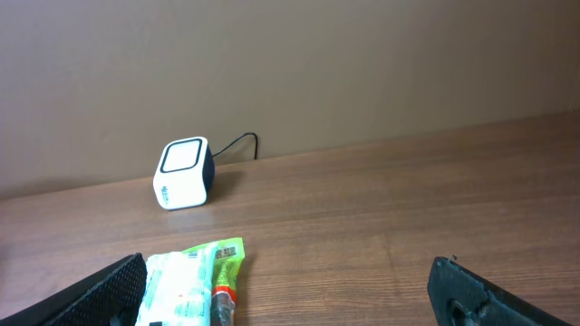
What is the remaining forward travel for the fingers to reach the packet at <230, 254>? (Unit: centimetres) No need to be exact. Answer: 20 cm
Which side would I find the packet at <230, 254> on relative to my fingers, left or right? Answer: left
